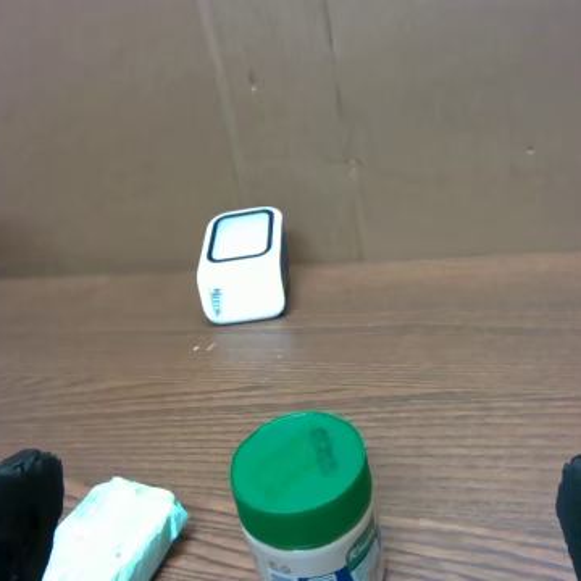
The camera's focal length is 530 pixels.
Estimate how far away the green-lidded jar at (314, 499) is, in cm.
23.8
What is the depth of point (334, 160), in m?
0.607
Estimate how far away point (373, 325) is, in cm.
50.7
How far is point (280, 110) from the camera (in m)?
0.601
